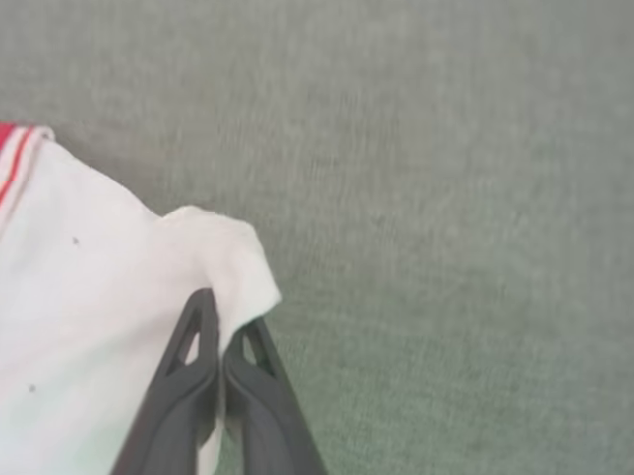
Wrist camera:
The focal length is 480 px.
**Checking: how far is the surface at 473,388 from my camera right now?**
16.1 cm

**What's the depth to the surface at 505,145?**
18.6 cm

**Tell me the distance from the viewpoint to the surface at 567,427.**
16.4 cm

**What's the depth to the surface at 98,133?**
16.4 cm

